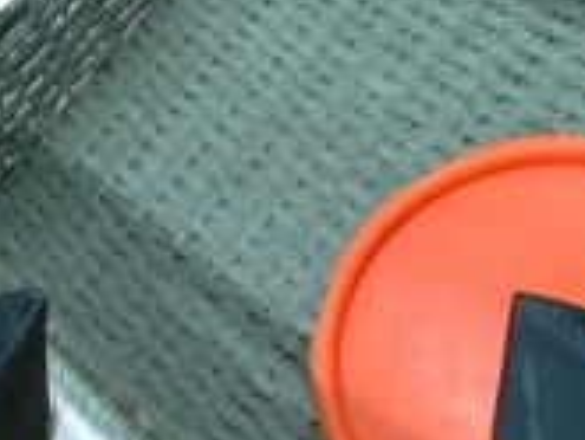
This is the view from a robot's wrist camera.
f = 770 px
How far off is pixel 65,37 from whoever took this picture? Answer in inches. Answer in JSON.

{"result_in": 14.8}

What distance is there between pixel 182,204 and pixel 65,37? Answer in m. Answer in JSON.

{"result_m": 0.108}

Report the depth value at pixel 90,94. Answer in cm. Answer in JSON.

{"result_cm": 39.9}

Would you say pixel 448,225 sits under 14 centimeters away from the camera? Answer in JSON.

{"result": false}

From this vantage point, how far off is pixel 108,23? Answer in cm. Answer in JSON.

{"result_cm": 39.1}

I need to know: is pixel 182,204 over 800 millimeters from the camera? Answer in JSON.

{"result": false}

